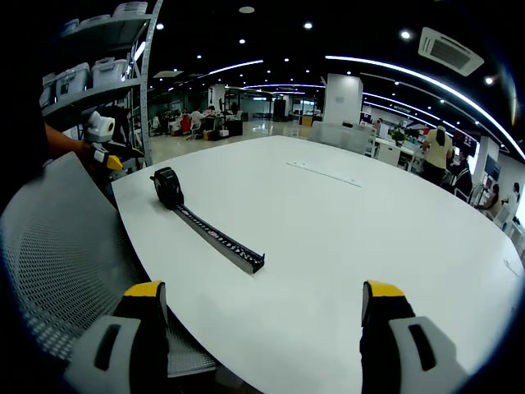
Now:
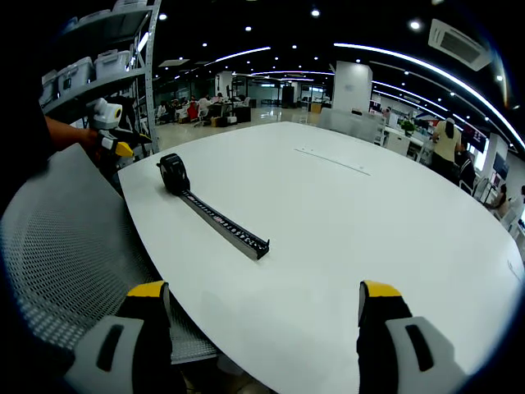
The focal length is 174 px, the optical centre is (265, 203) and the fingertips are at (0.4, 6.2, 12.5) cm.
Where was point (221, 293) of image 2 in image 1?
[218, 306]
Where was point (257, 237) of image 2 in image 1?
[253, 251]
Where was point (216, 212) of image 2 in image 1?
[210, 226]
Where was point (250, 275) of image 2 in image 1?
[246, 288]
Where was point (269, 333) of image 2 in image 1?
[267, 344]
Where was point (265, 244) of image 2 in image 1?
[260, 258]
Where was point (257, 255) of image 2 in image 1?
[253, 269]
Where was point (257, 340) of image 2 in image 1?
[256, 351]
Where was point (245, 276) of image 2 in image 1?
[241, 289]
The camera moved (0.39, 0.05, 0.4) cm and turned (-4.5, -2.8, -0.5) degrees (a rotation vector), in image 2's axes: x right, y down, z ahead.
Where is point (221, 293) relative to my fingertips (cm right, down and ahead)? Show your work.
In image 1: (218, 306)
Lens distortion: too large to triangulate
Depth ≈ 18.9 cm
Right of the camera ≈ -5.3 cm
Down from the camera ≈ 11.1 cm
Offset = (right, down, depth) − fingertips = (-5.3, 11.1, 18.9) − (0.4, 6.2, 12.5) = (-5.7, 4.9, 6.4) cm
Would closing now pinch that exact spot? no
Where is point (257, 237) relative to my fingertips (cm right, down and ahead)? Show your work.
In image 1: (253, 251)
Lens distortion: small
Corrected for the turn = (253, 251) rotated by (4.5, 2.8, 0.5) degrees = (261, 236)
Parallax in x = 261 − 257 = 4 px, too small to triangulate
Depth ≈ 24.9 cm
Right of the camera ≈ -1.0 cm
Down from the camera ≈ 5.0 cm
Offset = (right, down, depth) − fingertips = (-1.0, 5.0, 24.9) − (0.4, 6.2, 12.5) = (-1.4, -1.2, 12.4) cm
Would closing now pinch that exact spot? no
